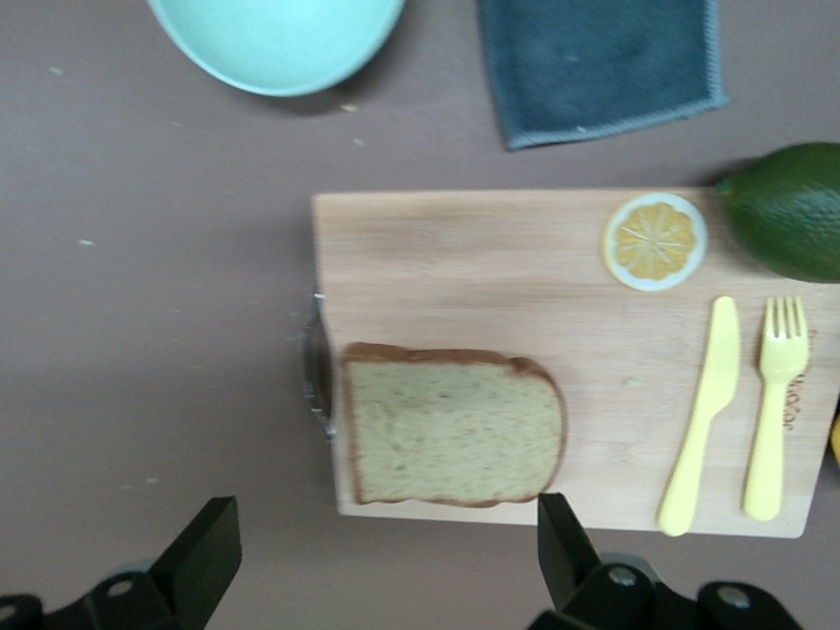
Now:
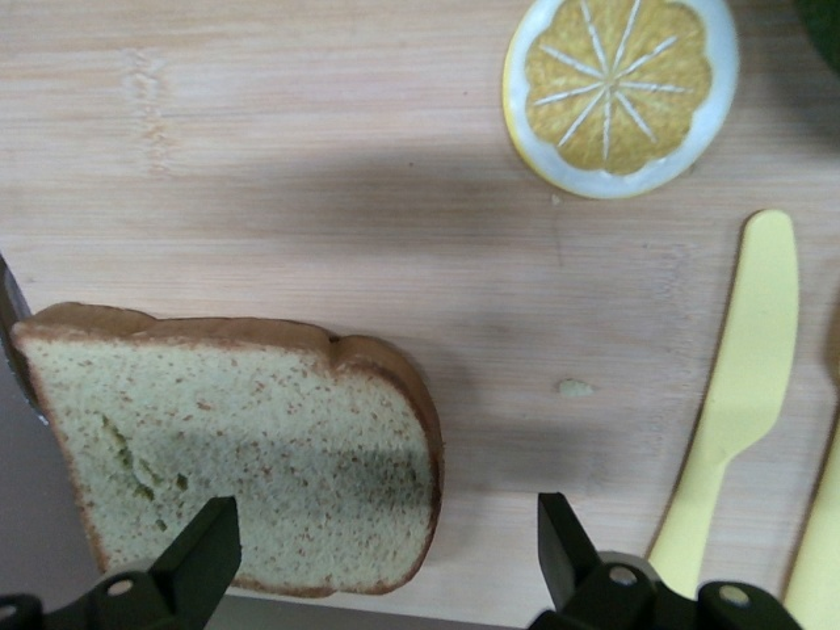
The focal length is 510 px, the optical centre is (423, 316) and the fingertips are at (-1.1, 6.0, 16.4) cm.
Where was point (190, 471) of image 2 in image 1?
[427, 433]
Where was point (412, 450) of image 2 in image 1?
[554, 415]
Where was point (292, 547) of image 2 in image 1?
[479, 476]
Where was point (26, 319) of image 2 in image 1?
[341, 352]
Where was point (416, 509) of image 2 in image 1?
[553, 448]
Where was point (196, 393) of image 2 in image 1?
[440, 388]
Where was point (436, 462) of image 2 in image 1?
[565, 422]
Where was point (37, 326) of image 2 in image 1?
[357, 355]
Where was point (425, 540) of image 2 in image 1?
[556, 467]
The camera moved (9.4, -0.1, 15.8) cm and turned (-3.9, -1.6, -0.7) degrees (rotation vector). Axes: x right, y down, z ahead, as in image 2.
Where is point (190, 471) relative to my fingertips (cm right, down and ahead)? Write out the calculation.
In image 1: (427, 433)
Lens distortion: small
With the camera's turn undone = (427, 433) rotated by (3.9, 1.6, 0.7) degrees = (440, 397)
Shift in x = 440 - 190 = 250 px
Pixels from centre = 440 - 423 = 17 px
Depth = (focal length * move right - pixels from centre * move ahead) / shift = (510 * 9.4 - 17 * 15.8) / 250 = (4794 - 268.6) / 250 = 4525.4 / 250 = 18.1 cm
Right of the camera = (x - centre x) * depth / focal length = (190 - 423) * 18.1 / 510 = -8.3 cm
Down from the camera = (y - centre y) * depth / focal length = (471 - 316) * 18.1 / 510 = 5.5 cm
From the fingertips = (right, down, depth) - fingertips = (-8.3, 5.5, 18.1) - (-1.1, 6.0, 16.4) = (-7.2, -0.5, 1.7) cm
Would closing now pinch that exact spot? no
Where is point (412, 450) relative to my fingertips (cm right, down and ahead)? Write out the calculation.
In image 1: (554, 415)
Lens distortion: small
With the camera's turn undone = (554, 415) rotated by (3.9, 1.6, 0.7) degrees = (567, 382)
Shift in x = 567 - 412 = 155 px
Pixels from centre = 567 - 423 = 144 px
Depth = (focal length * move right - pixels from centre * move ahead) / shift = (510 * 9.4 - 144 * 15.8) / 155 = (4794 - 2275.2) / 155 = 2518.8 / 155 = 16.3 cm
Right of the camera = (x - centre x) * depth / focal length = (412 - 423) * 16.3 / 510 = -0.4 cm
Down from the camera = (y - centre y) * depth / focal length = (450 - 316) * 16.3 / 510 = 4.3 cm
From the fingertips = (right, down, depth) - fingertips = (-0.4, 4.3, 16.3) - (-1.1, 6.0, 16.4) = (0.7, -1.7, -0.1) cm
Would closing now pinch that exact spot? maybe
